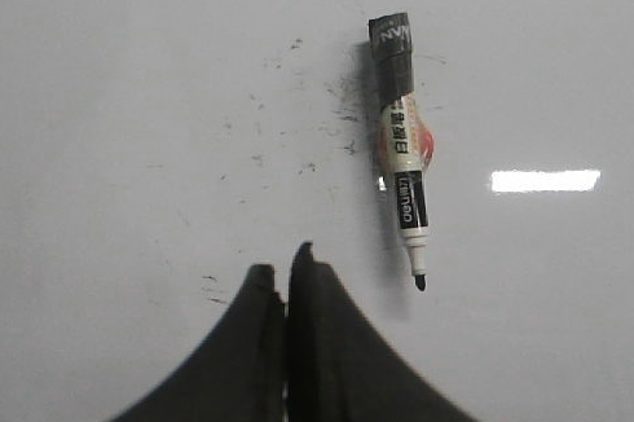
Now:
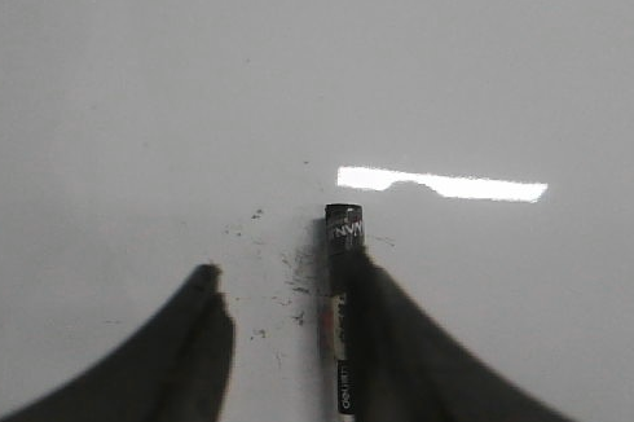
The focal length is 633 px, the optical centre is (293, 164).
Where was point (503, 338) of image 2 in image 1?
[576, 150]
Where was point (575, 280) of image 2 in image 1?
out of view
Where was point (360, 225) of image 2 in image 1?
[407, 30]
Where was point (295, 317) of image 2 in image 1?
[345, 147]
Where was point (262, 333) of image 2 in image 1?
[311, 166]
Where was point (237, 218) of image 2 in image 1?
[275, 50]
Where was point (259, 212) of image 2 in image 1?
[298, 42]
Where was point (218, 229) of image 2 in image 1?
[256, 63]
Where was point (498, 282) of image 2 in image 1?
[565, 91]
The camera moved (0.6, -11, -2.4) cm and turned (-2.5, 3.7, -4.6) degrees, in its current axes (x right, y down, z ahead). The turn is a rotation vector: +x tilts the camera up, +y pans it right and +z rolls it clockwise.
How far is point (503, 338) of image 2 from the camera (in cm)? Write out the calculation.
In image 1: (576, 150)
Lens distortion: small
Without the rotation = (576, 150) rotated by (2.5, -3.7, 4.6) degrees = (530, 144)
Shift in y = 144 - 338 = -194 px
Pixels from centre = 144 - 164 = -20 px
Depth = (focal length · move down - pixels from centre · move ahead) / shift = (633 · (-11) - (-20) · (-2.4)) / (-194) = (-6963 - 48) / (-194) = -7011 / (-194) = 36.1 cm
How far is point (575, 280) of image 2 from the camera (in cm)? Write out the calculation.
In image 1: out of view, so can't triangulate
Depth ≈ 36.7 cm
